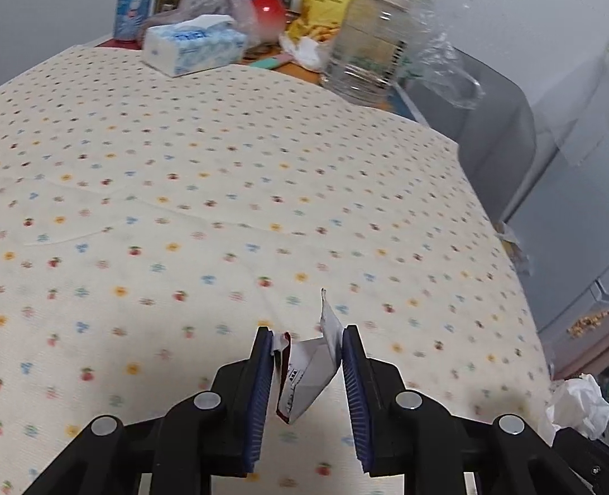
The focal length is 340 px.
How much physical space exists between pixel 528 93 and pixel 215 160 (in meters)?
1.12

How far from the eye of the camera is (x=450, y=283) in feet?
0.92

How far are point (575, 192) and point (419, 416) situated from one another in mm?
1265

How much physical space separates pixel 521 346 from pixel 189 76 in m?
0.51

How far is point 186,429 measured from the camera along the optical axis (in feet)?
0.21

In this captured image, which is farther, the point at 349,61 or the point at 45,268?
the point at 349,61

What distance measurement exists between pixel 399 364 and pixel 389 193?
19.7 centimetres

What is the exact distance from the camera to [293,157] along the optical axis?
340 mm

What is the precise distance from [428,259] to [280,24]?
23.59 inches

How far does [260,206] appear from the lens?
272 millimetres

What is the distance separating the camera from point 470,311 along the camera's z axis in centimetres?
26.5

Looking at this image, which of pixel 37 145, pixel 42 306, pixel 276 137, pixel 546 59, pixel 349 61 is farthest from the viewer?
pixel 546 59

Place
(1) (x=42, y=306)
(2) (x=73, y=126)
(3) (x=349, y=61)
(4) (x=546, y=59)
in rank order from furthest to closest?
(4) (x=546, y=59), (3) (x=349, y=61), (2) (x=73, y=126), (1) (x=42, y=306)

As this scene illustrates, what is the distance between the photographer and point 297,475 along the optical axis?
0.468 feet

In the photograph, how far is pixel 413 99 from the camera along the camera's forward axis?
0.82 m

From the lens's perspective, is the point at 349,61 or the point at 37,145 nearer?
the point at 37,145

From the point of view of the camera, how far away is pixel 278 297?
0.22m

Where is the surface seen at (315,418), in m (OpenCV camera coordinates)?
(0.006, 0.091, 0.168)

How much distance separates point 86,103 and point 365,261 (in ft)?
1.13

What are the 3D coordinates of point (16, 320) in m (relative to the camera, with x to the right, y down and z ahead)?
(-0.165, 0.041, 0.141)

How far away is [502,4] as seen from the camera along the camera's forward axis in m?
0.71

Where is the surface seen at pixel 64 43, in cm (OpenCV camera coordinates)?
(-80.5, -68.6, 78.6)

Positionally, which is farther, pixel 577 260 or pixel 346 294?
pixel 577 260
